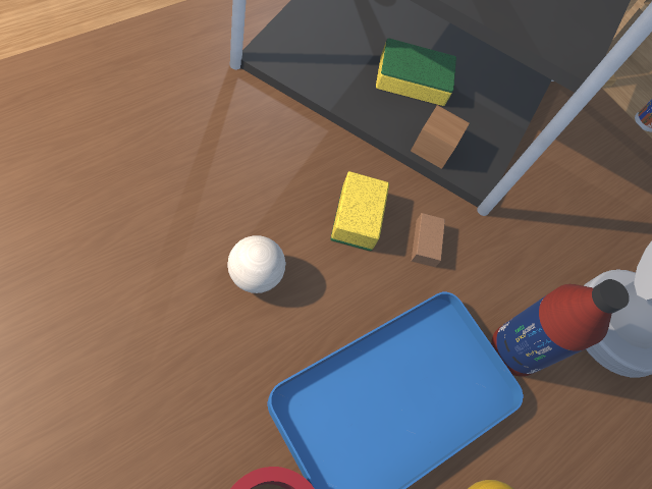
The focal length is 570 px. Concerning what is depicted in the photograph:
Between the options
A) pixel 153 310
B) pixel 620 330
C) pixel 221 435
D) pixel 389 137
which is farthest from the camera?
pixel 389 137

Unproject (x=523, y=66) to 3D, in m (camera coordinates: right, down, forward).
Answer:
(0.316, -0.285, 0.913)

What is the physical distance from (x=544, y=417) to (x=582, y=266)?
0.738 feet

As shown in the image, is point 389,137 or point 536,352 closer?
point 536,352

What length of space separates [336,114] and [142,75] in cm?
27.5

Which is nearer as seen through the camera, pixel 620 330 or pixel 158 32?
pixel 620 330

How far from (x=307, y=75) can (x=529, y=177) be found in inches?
14.06

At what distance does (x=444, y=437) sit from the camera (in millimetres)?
644

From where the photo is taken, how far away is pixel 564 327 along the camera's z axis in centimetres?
57.4

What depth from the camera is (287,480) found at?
552mm

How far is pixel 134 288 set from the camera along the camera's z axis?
2.154 ft

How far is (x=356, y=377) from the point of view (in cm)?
65.5

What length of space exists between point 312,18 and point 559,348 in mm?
596

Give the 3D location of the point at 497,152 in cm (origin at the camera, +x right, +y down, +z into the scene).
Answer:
(24.9, -13.4, 82.4)

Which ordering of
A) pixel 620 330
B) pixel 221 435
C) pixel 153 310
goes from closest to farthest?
pixel 221 435, pixel 153 310, pixel 620 330

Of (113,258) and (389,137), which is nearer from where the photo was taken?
(113,258)

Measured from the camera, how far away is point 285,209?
0.74 m

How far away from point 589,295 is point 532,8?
1.006 ft

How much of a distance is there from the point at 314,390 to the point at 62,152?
1.413ft

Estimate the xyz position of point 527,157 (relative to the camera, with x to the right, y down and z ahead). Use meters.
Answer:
(0.237, -0.103, 0.671)

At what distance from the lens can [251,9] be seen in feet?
2.89

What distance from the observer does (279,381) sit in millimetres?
640

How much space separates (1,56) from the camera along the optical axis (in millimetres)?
1678
